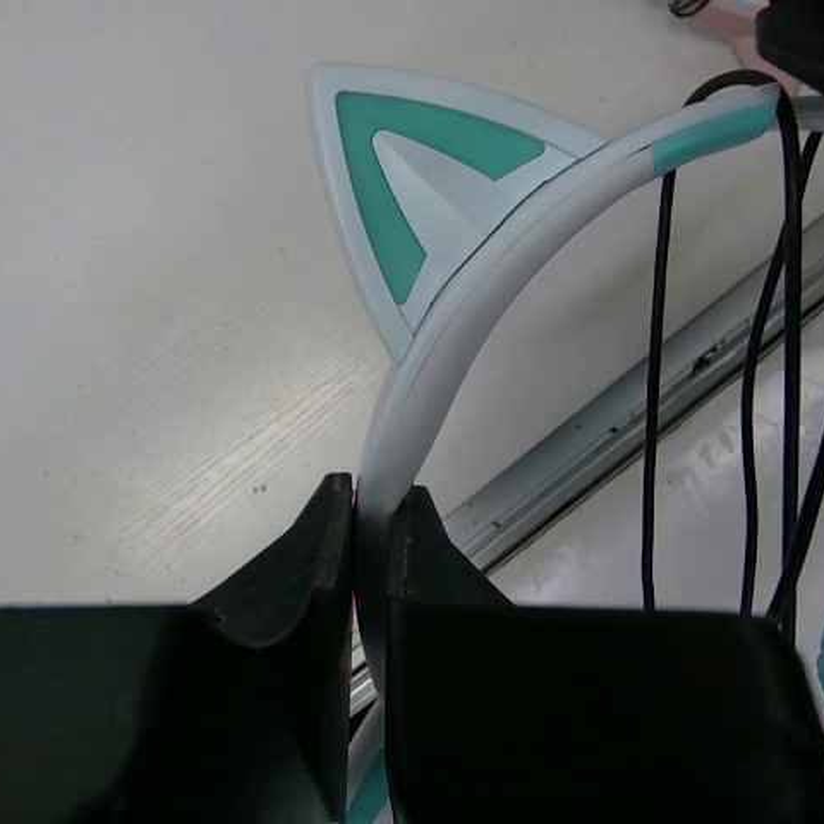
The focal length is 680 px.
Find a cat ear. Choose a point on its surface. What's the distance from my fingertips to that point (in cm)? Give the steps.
Where the fingertips would meet: pixel (379, 493), depth ≈ 14.9 cm
Cat ear: pixel (428, 158), depth ≈ 11.5 cm
Forward = object depth - fingertip depth = 11.5 - 14.9 = -3.4 cm
Right of the fingertips ≈ 1.0 cm
Down from the fingertips ≈ -6.1 cm
Distance = √(forward² + right² + down²) = √((-3.4)² + 1.0² + (-6.1)²) = 7.1 cm
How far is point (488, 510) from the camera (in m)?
0.414
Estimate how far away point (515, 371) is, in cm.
40.5
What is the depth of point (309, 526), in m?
0.113
